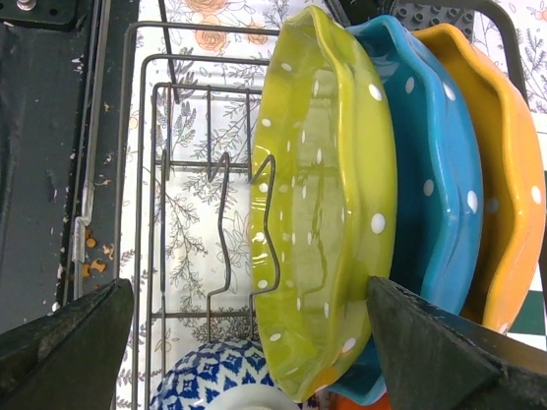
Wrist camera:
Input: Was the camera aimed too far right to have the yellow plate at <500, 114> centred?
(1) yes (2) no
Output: (2)
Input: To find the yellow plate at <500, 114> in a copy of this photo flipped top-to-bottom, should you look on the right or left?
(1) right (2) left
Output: (1)
